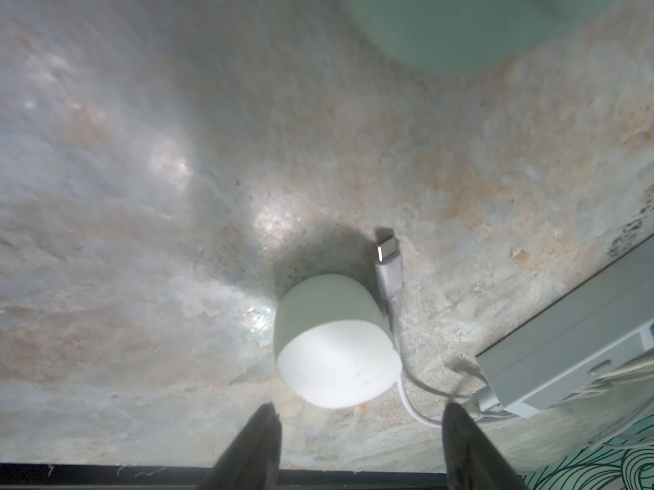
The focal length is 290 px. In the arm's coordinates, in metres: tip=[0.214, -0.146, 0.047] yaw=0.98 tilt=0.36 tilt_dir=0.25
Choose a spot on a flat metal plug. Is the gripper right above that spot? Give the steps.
Flat metal plug: pixel (388, 255)
Going straight down, the gripper lands at: (347, 369)
Gap right in the image: about 0.022 m
Gap up in the image: about 0.028 m
Image right, in the arm's axes = (cos(yaw), sin(yaw)) = (cos(0.98), sin(0.98)) = (0.557, 0.830)
Image up, in the arm's axes = (-sin(yaw), cos(yaw)) = (-0.830, 0.557)
Move = gap right * image right + gap up * image up = 0.022 * (0.557, 0.830) + 0.028 * (-0.830, 0.557) = (-0.011, 0.034) m
New position = tip + move = (0.214, -0.146) + (-0.011, 0.034) = (0.203, -0.112) m
Distance to move = sqrt((-0.011)^2 + 0.034^2) = 0.036 m
Lined up (within 0.02 m)? 0.036 >= 0.02, so no
